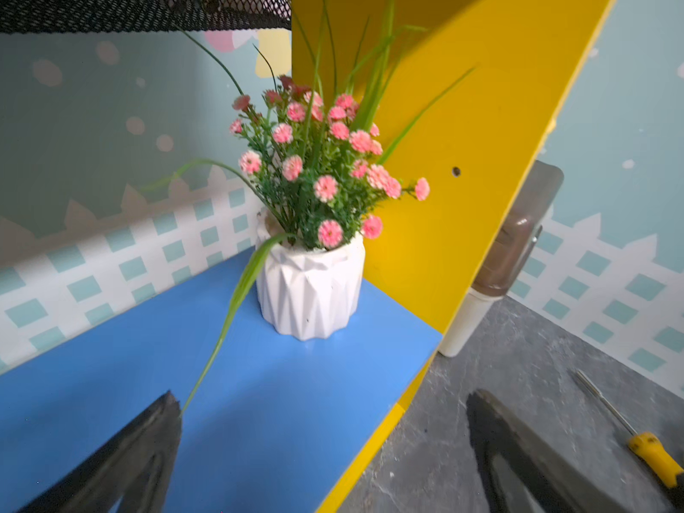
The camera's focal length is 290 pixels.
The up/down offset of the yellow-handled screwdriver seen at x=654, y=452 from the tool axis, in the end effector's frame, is 0.229m down.
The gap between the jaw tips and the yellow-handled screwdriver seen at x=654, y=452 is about 0.435m.
